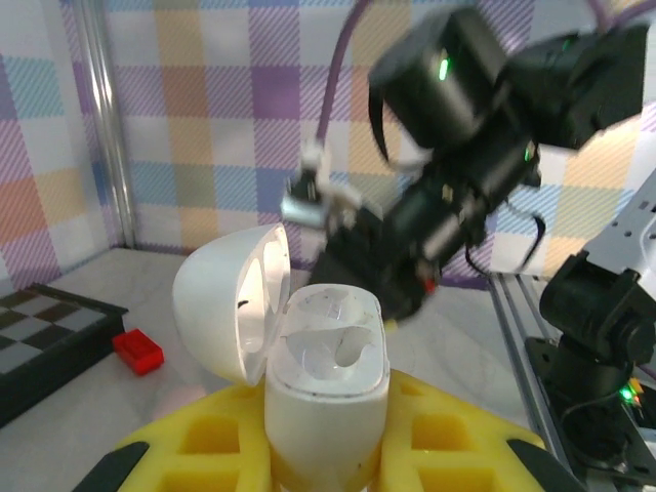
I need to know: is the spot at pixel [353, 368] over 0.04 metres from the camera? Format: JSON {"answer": true}
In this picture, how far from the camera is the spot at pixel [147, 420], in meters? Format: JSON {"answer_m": 0.391}
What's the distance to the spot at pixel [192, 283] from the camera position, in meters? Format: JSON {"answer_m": 0.067}
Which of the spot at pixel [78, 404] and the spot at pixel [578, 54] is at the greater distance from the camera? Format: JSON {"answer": "spot at pixel [78, 404]"}
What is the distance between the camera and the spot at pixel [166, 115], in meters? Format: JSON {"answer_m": 0.758}
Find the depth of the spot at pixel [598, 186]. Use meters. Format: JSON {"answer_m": 0.636}
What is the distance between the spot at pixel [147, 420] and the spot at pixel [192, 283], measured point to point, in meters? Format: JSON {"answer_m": 0.392}
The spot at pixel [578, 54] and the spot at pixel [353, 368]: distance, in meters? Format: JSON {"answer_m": 0.260}
